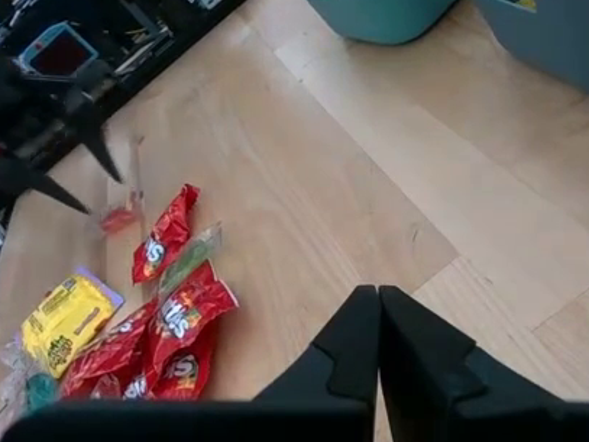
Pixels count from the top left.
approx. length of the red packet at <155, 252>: 8.6 centimeters
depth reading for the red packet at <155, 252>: 36.4 centimeters
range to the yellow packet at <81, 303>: 37.1 centimeters
